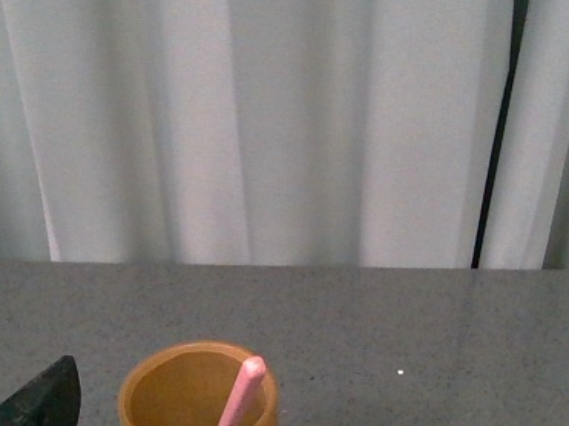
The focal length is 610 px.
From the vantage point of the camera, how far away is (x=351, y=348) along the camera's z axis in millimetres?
524

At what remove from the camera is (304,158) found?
0.600m

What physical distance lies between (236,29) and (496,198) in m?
0.303

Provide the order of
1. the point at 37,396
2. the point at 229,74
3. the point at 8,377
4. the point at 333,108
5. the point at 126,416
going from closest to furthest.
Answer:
the point at 37,396 < the point at 126,416 < the point at 8,377 < the point at 229,74 < the point at 333,108

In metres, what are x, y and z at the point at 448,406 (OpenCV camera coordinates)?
(0.125, 0.148, 0.463)

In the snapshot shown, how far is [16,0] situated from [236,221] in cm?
28.0

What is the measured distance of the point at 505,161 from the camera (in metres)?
0.595

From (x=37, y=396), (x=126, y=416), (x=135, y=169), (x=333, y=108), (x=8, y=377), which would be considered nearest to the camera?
(x=37, y=396)

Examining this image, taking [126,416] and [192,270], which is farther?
[192,270]

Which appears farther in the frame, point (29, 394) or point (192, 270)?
point (192, 270)

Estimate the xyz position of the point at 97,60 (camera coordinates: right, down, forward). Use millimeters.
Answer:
(-169, -137, 551)

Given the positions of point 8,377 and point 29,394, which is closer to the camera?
point 29,394

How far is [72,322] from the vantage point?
556 mm

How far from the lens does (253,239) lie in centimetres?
63.3

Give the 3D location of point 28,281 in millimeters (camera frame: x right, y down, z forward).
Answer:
(-263, 70, 617)

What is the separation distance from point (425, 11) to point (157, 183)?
31.3 cm

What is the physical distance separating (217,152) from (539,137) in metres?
0.299

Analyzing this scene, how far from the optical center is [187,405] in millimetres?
341

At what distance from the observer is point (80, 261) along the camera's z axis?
65.3cm

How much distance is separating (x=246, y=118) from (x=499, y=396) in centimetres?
32.0

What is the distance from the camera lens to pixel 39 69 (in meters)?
0.542

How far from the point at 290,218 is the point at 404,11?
8.93 inches

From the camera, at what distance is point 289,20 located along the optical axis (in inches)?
20.96
